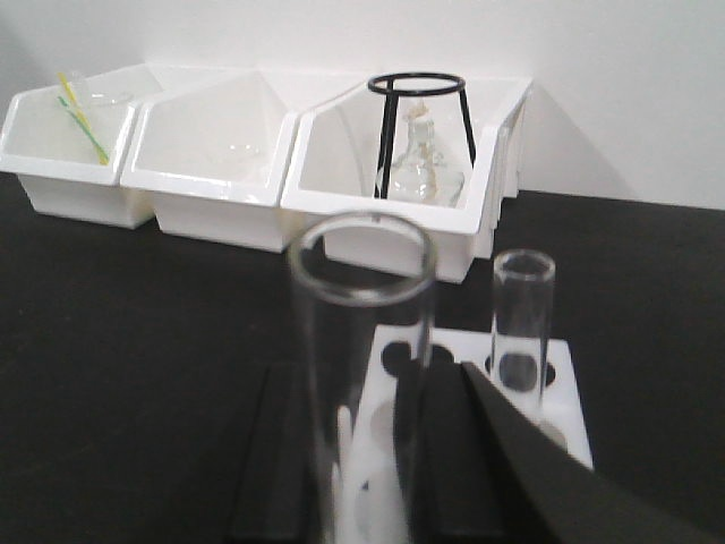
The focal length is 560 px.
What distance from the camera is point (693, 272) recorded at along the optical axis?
438 mm

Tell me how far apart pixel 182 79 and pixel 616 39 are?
0.48 metres

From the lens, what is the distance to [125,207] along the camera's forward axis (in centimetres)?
52.5

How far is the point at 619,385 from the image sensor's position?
0.33 metres

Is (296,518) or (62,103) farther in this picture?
(62,103)

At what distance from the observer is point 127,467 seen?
28.3 centimetres

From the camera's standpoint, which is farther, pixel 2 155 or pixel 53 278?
pixel 2 155

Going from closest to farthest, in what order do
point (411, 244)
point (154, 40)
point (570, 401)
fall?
point (411, 244)
point (570, 401)
point (154, 40)

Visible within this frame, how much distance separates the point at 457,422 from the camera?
94 mm

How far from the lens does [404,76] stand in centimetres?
50.2

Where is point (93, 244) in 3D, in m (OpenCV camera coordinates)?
(-0.245, -0.010, 0.512)

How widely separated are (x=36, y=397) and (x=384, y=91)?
1.048ft

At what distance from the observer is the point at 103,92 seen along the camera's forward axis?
0.64 meters

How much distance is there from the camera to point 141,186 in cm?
48.0

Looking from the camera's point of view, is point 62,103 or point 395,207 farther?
point 62,103

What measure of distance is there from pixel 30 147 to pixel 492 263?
0.46 m

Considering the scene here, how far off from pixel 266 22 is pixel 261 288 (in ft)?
1.12

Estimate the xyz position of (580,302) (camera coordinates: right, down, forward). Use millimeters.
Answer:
(156, 34, 405)

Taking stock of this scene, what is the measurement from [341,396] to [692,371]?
1.059 ft

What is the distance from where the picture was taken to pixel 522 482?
2.81 inches

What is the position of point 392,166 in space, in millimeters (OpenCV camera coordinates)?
(25, -77, 486)

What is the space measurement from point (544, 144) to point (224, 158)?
332mm

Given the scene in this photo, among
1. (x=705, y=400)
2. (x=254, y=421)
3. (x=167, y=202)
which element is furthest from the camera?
(x=167, y=202)
